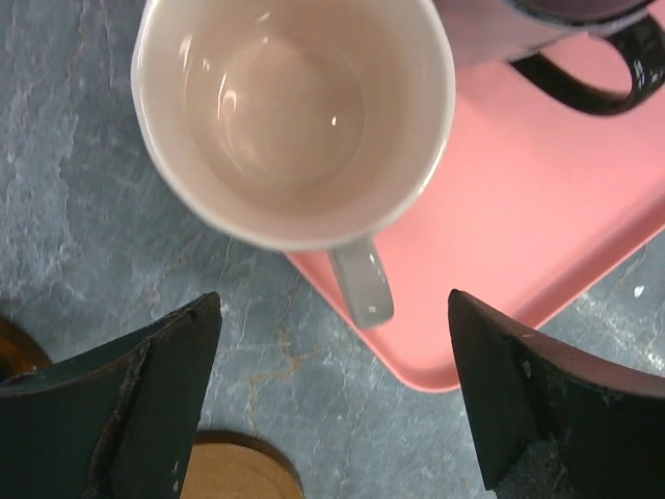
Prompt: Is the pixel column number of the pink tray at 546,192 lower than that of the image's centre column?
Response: no

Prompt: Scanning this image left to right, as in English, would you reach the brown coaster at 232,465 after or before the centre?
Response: before

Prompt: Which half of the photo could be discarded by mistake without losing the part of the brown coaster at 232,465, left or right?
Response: right

